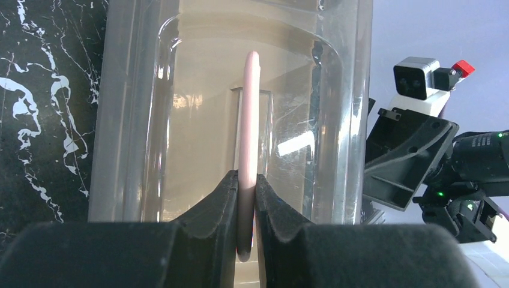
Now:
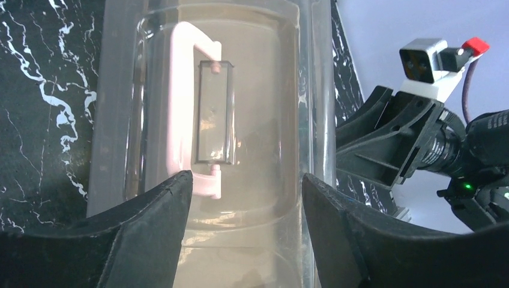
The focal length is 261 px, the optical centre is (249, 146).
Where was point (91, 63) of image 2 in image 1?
[61, 39]
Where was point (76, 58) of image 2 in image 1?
[41, 32]
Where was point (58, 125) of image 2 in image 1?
[15, 115]
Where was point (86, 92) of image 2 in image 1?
[53, 75]
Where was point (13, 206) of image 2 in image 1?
out of view
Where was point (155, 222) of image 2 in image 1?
on the gripper
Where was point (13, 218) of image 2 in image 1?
out of view
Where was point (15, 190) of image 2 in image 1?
out of view
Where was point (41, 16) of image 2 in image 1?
out of view
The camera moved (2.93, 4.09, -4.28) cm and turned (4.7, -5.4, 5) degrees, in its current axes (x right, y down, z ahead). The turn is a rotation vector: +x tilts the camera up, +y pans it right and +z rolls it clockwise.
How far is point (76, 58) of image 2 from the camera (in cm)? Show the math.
In image 1: (41, 32)
Lens distortion: small
With the camera's turn undone = (41, 32) rotated by (-4.7, 5.4, -5) degrees = (76, 79)
Parallax in y = 79 - 58 = 21 px
Pixels from centre = 79 - 146 = -67 px
Depth = (focal length * move down - pixels from centre * move ahead) / parallax = (261 * 4.09 - (-67) * (-4.28)) / 21 = (1067.49 - 286.76) / 21 = 780.73 / 21 = 37.2 cm
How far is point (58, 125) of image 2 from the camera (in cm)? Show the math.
In image 1: (15, 115)
Lens distortion: small
With the camera's turn undone = (15, 115) rotated by (-4.7, 5.4, -5) degrees = (56, 156)
Parallax in y = 156 - 125 = 31 px
Pixels from centre = 156 - 146 = 10 px
Depth = (focal length * move down - pixels from centre * move ahead) / parallax = (261 * 4.09 - 10 * (-4.28)) / 31 = (1067.49 - (-42.8)) / 31 = 1110.29 / 31 = 35.8 cm
